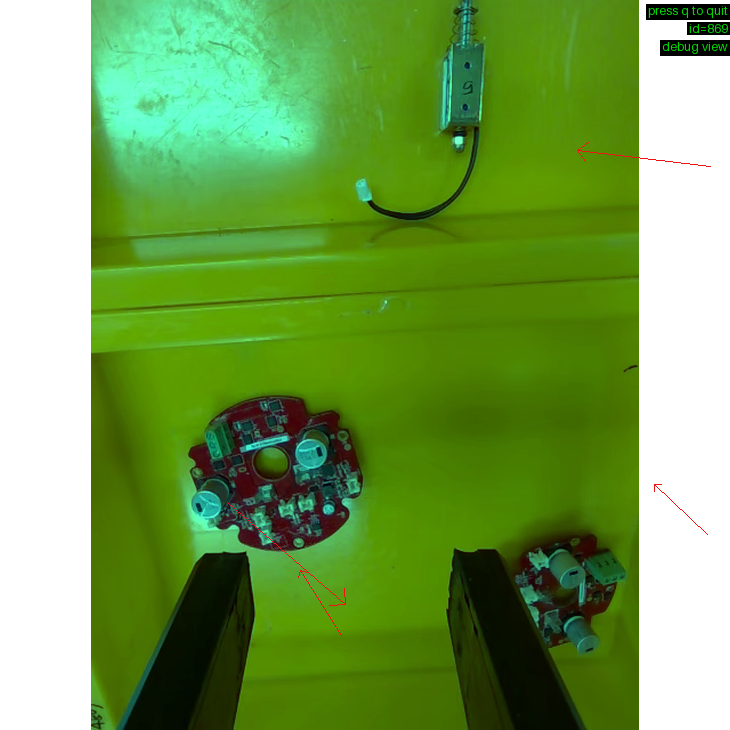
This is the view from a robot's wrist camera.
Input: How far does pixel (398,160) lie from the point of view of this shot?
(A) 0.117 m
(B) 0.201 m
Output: B
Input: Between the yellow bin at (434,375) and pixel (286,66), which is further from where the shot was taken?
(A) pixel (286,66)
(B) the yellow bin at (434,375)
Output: B
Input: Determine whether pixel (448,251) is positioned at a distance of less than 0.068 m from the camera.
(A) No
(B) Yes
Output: A
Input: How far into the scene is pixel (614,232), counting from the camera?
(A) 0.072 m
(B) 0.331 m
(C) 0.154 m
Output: C
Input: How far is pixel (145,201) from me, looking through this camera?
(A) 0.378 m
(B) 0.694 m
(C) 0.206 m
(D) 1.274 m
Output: C
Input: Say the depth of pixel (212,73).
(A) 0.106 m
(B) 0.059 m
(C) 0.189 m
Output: C
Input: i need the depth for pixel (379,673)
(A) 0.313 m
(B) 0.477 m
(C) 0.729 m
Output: A
